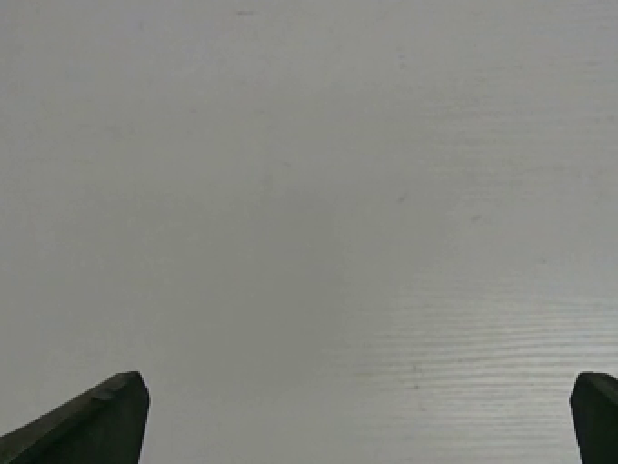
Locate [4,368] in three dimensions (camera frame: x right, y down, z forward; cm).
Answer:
(-15.9, 7.2, 38.3)

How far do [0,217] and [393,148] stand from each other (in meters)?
0.22

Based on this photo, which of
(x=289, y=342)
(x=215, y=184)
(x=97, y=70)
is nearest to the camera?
(x=289, y=342)

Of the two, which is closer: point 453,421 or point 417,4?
point 453,421

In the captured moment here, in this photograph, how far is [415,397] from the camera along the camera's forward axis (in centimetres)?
33.3

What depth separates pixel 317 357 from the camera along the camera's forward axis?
34.9cm

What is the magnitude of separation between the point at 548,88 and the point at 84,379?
282 millimetres

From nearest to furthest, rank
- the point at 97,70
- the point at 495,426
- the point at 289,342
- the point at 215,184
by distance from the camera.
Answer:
the point at 495,426, the point at 289,342, the point at 215,184, the point at 97,70

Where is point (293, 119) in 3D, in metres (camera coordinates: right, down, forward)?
(-0.008, -0.060, 0.391)

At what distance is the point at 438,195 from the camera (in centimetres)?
36.1

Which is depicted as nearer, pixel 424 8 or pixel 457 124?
pixel 457 124

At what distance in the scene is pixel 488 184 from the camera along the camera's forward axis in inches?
14.07

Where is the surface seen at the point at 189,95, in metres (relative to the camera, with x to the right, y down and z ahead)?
(-0.065, -0.075, 0.409)

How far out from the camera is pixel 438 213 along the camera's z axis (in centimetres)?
35.8

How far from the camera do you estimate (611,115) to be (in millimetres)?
355

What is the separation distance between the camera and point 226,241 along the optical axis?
1.240 ft

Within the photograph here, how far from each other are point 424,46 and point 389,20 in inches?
1.00

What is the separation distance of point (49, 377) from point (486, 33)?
29.2 centimetres

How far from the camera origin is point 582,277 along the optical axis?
1.094 ft

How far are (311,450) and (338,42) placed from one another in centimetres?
21.8

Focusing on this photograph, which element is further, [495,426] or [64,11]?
[64,11]

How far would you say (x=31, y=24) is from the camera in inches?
17.61

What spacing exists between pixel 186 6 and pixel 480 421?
0.28 meters
